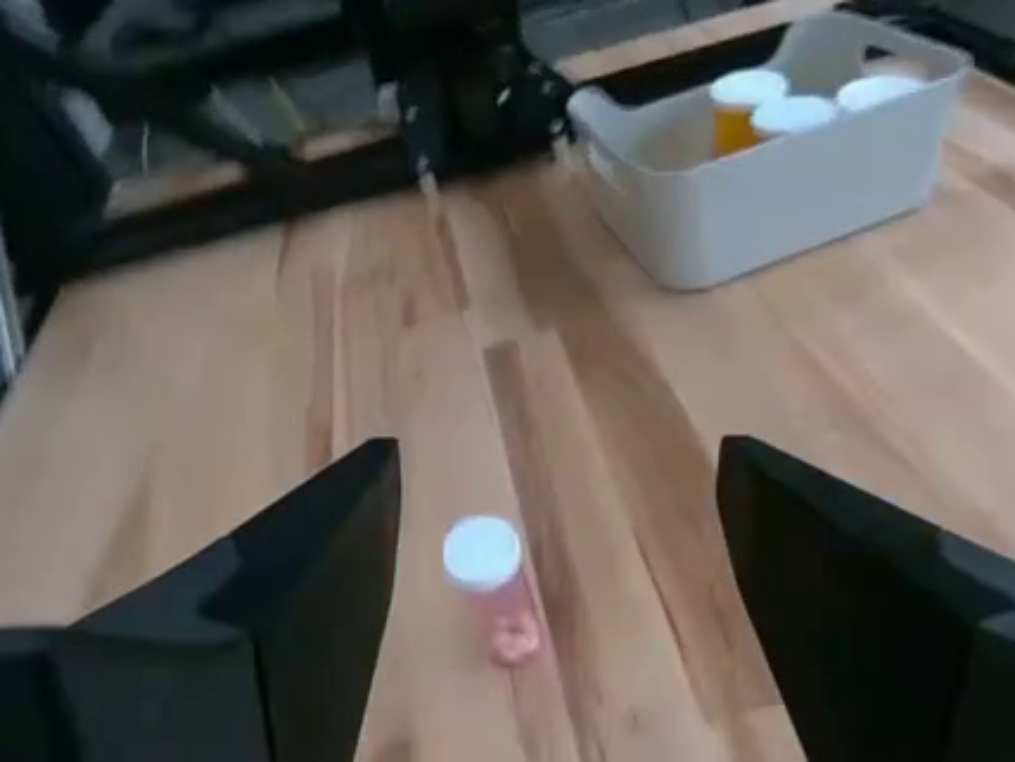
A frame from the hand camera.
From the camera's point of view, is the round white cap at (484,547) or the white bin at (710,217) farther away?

The white bin, it's more distant.

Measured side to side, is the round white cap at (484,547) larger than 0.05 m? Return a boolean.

False

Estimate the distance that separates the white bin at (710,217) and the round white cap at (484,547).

They're about 22 cm apart.

